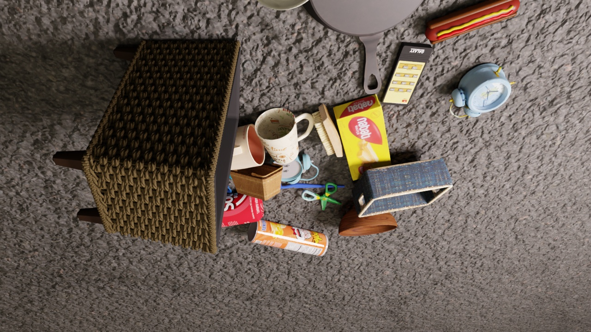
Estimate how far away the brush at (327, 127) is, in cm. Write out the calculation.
Opposite edges: (319, 105), (341, 157)
True size across the view ≈ 11.5 cm
Apparent size = √((341 - 319)² + (157 - 105)²) = 56 px
Focal length ≈ 420 px
Depth = focal length × true size / apparent size = 420 × 11.5 / 56 = 86.2 cm
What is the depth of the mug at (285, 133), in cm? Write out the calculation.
Opposite edges: (254, 125), (313, 125)
True size across the view ≈ 12.0 cm
Apparent size = 313 - 254 = 59 px
Depth = focal length × true size / apparent size = 420 × 12.0 / 59 = 85.4 cm
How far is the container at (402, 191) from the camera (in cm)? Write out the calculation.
Opposite edges: (352, 195), (451, 177)
True size across the view ≈ 22.7 cm
Apparent size = √((451 - 352)² + (195 - 177)²) = 101 px
Depth = focal length × true size / apparent size = 420 × 22.7 / 101 = 94.4 cm
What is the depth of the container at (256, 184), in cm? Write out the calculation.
Opposite edges: (230, 176), (281, 176)
True size across the view ≈ 10.7 cm
Apparent size = 281 - 230 = 51 px
Depth = focal length × true size / apparent size = 420 × 10.7 / 51 = 88.1 cm
